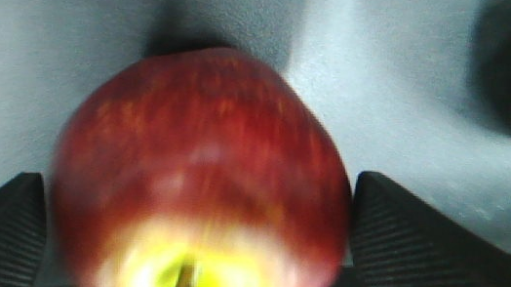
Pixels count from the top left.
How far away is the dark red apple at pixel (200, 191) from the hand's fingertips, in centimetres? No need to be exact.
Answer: 3
